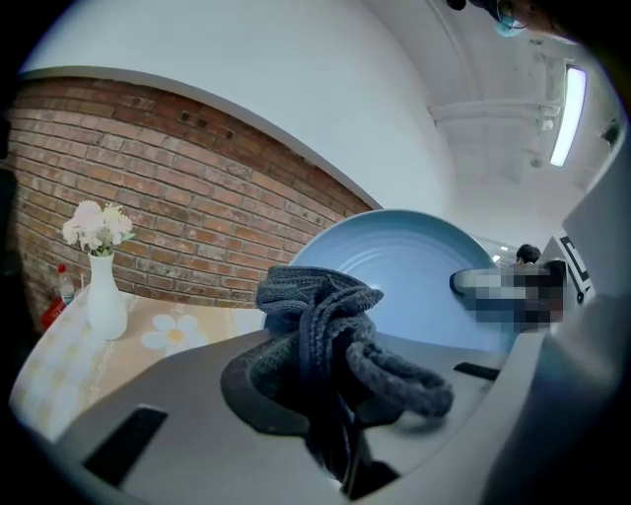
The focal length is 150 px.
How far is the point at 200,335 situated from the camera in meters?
0.34

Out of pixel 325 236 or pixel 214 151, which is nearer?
pixel 325 236

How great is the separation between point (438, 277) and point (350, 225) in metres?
0.12

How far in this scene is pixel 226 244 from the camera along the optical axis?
58.6 cm

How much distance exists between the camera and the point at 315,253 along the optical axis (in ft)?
0.44

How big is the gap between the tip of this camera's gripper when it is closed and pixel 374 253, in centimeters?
8.6

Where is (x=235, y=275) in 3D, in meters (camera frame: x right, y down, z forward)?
(-0.386, 0.118, 0.643)

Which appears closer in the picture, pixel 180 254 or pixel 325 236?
pixel 325 236

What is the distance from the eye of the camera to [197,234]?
0.51 meters

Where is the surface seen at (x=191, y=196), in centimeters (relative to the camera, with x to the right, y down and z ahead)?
(-48.6, -20.9, 45.9)

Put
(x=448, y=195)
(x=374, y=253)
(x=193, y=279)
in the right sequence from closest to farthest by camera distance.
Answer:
(x=374, y=253) < (x=193, y=279) < (x=448, y=195)

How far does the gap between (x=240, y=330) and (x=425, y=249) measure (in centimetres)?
56.4

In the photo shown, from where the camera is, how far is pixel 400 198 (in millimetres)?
996

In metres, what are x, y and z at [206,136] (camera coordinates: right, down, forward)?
(-0.432, -0.446, 0.416)

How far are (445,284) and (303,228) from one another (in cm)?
69.8

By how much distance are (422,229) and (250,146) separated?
690mm

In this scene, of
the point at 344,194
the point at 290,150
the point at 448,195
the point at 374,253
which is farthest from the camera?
the point at 448,195

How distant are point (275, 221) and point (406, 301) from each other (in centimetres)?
64.8

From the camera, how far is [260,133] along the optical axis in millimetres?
526

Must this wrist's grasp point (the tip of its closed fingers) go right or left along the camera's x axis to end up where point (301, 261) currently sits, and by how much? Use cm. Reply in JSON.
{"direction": "left", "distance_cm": 2.2}

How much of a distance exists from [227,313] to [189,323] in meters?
0.15

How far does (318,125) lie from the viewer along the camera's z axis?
0.52 metres

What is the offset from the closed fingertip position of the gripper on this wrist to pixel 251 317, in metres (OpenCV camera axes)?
(-0.270, 0.214, 0.430)

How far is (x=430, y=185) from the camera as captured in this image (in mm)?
1297

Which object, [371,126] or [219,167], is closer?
[219,167]

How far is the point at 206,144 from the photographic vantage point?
427 mm

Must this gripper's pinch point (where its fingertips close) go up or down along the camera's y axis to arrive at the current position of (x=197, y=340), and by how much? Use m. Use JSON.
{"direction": "down", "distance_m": 0.207}
